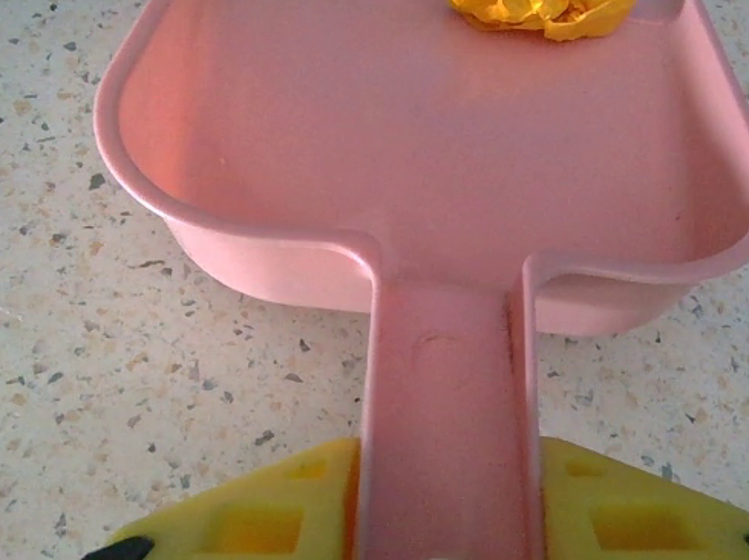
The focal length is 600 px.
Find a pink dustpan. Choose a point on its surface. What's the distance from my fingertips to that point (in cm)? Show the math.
Where the fingertips would meet: pixel (444, 474), depth ≈ 9.3 cm
Pink dustpan: pixel (403, 140), depth ≈ 15.5 cm
Forward = object depth - fingertip depth = 15.5 - 9.3 = 6.2 cm
Right of the fingertips ≈ -1.0 cm
Down from the fingertips ≈ -6.4 cm
Total distance = √(forward² + right² + down²) = √(6.2² + (-1.0)² + (-6.4)²) = 9.0 cm
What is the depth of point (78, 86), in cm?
14.9
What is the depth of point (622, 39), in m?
0.180
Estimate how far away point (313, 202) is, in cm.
14.4
